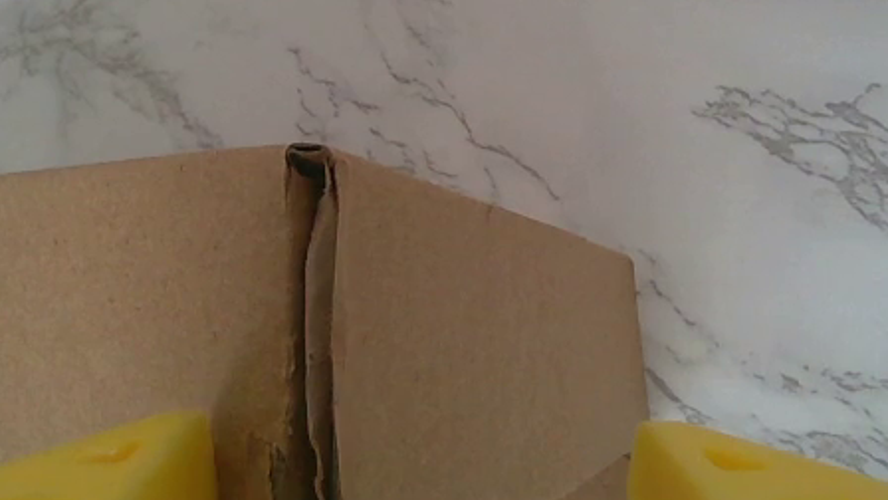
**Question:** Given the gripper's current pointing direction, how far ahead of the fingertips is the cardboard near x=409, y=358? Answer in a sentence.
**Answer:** The approach-axis offset between the TCP and the cardboard near x=409, y=358 is 1.4 centimetres.

